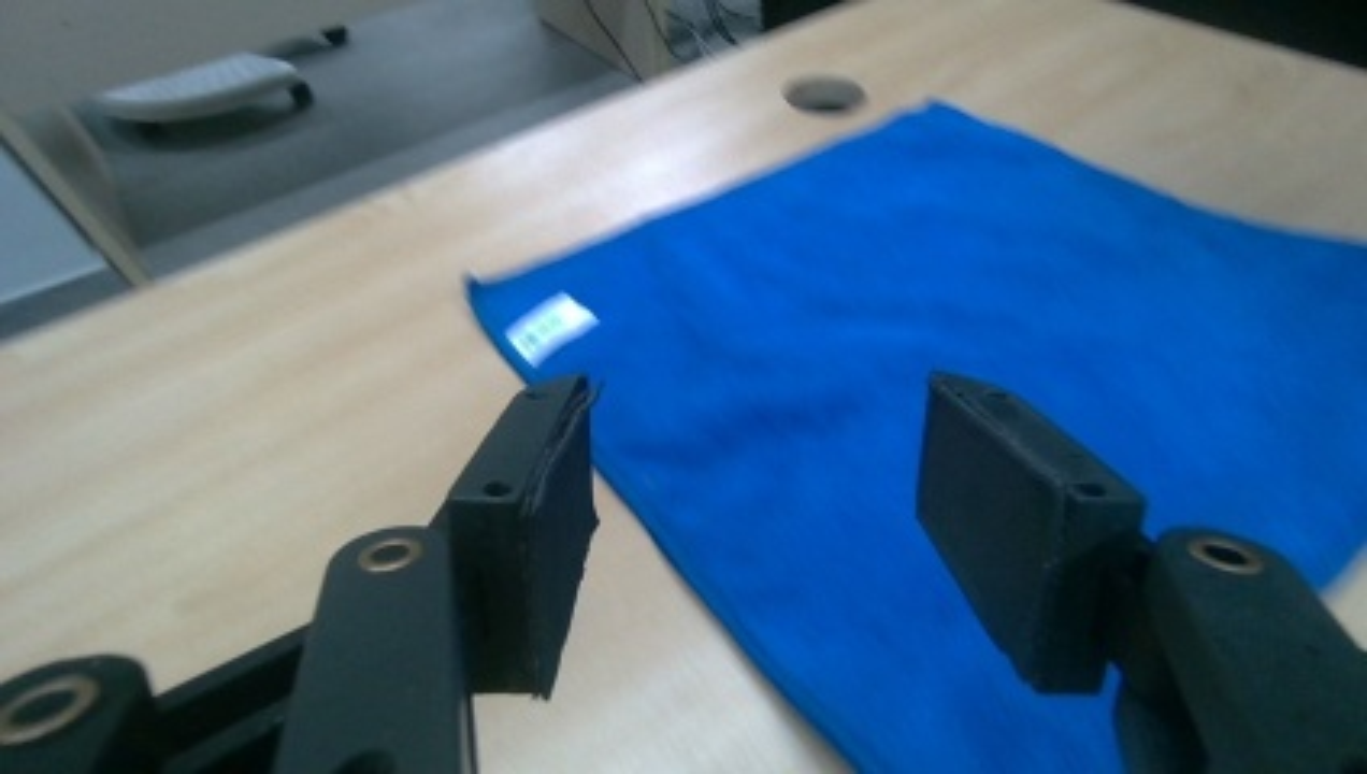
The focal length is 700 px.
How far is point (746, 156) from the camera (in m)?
0.380
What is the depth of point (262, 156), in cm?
150.8
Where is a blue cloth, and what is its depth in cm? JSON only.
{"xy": [946, 249], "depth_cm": 31.8}
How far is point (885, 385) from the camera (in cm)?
26.5
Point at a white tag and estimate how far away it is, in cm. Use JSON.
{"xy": [556, 320], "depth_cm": 29.9}
